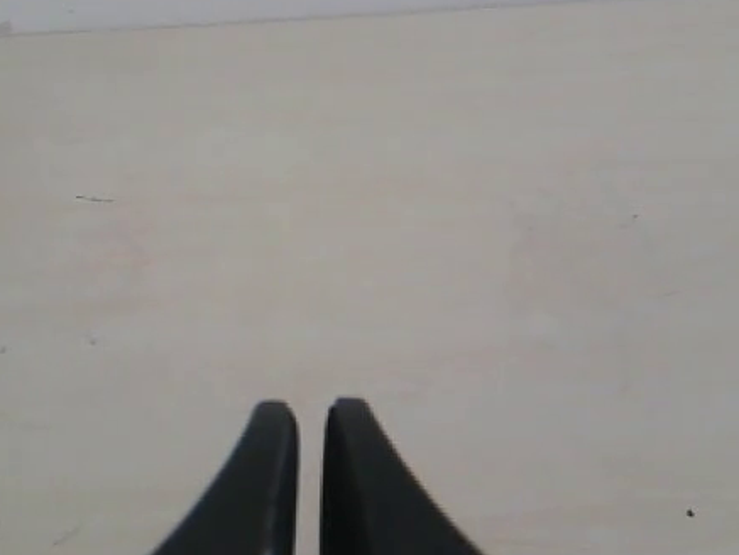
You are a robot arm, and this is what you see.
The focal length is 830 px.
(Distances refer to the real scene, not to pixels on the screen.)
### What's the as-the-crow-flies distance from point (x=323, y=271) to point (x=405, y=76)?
About 0.225 meters apart.

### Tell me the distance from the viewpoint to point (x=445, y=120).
Somewhere near 0.538 meters.

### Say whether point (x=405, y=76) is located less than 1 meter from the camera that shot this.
Yep

